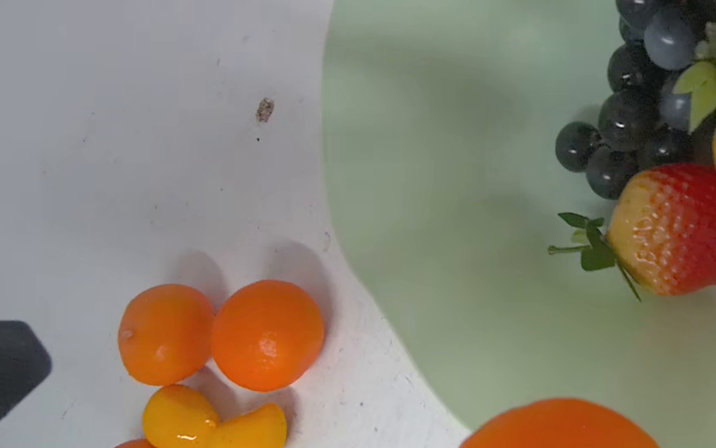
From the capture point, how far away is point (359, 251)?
0.650ft

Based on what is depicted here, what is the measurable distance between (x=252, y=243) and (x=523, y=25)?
0.152 meters

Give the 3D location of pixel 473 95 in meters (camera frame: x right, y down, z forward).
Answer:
(0.045, -0.046, 0.219)

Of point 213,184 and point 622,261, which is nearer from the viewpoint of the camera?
point 622,261

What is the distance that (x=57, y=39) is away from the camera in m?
0.394

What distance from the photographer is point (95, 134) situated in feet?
1.174

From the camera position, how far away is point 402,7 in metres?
0.217

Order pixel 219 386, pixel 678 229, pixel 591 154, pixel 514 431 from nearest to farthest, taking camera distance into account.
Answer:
1. pixel 514 431
2. pixel 678 229
3. pixel 591 154
4. pixel 219 386

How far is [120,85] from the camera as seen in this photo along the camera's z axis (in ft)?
1.159

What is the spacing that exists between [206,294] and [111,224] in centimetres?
7.6

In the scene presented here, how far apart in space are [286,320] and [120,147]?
15.4 centimetres

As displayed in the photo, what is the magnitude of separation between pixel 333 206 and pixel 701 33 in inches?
5.01

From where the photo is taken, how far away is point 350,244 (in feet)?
0.654

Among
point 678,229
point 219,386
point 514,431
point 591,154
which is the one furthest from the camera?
point 219,386

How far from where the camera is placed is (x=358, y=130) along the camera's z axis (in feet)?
0.701

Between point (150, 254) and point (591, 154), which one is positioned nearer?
point (591, 154)

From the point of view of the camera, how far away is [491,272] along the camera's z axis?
197 millimetres

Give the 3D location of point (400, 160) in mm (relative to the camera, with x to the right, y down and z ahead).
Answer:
(17, -22, 218)

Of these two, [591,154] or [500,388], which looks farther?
[591,154]

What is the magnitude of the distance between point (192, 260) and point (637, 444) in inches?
9.99

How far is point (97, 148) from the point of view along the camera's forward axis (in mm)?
355

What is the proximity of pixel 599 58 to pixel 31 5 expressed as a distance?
364 millimetres

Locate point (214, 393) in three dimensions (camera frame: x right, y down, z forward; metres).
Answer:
(-0.059, 0.070, 0.289)
